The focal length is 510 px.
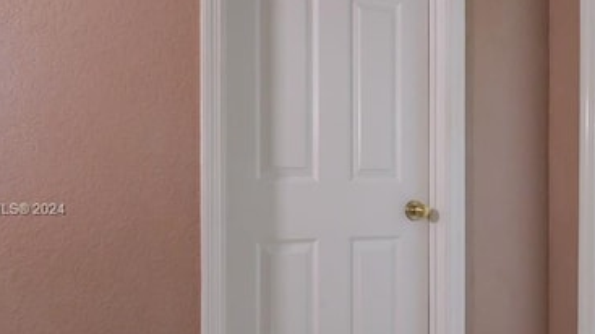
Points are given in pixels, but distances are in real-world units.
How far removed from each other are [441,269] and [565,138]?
2.10 feet

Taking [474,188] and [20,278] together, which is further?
[474,188]

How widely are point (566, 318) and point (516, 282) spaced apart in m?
0.21

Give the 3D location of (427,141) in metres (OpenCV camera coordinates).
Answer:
(0.44, -0.08, 1.69)

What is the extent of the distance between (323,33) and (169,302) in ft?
3.01

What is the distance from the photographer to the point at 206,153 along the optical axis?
1.46 metres

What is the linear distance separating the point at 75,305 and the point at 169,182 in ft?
1.28

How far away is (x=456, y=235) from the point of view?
5.30 feet

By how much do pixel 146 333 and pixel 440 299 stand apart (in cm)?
90

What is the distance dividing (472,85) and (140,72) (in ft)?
3.39

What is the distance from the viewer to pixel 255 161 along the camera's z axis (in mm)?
1546

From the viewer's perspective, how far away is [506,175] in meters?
1.71

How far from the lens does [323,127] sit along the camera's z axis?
1.62 metres

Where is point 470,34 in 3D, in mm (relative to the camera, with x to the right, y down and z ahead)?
(592, -448, 1706)

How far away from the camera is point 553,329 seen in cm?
168

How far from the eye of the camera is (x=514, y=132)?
173 cm

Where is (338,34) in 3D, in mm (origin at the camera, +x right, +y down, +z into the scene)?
(135, -413, 1647)

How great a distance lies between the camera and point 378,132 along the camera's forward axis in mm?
1667

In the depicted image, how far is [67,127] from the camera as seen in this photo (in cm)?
141

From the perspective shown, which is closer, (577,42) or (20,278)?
(20,278)

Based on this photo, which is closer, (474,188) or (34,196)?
(34,196)
